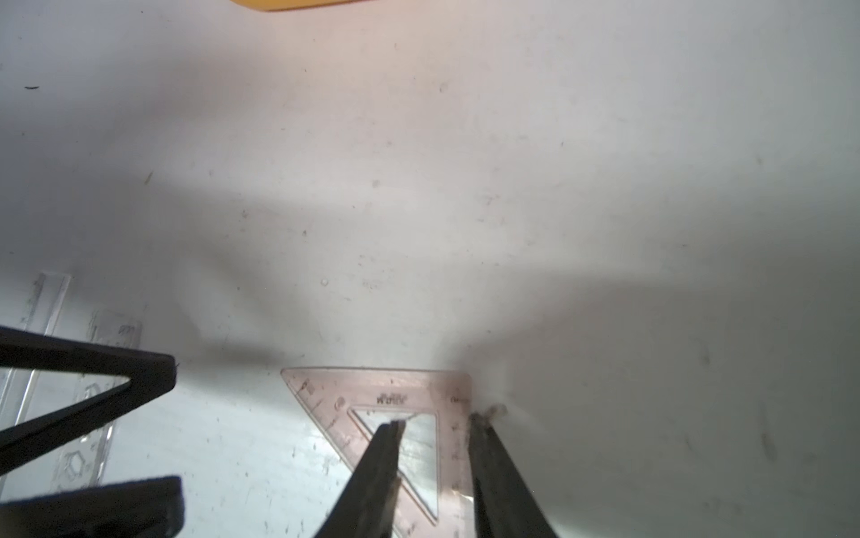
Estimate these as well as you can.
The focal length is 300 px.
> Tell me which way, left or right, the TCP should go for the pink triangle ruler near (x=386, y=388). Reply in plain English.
Measured against the claw, the pink triangle ruler near (x=386, y=388) lies left.
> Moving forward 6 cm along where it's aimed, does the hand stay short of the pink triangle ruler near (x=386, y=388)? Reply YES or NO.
NO.
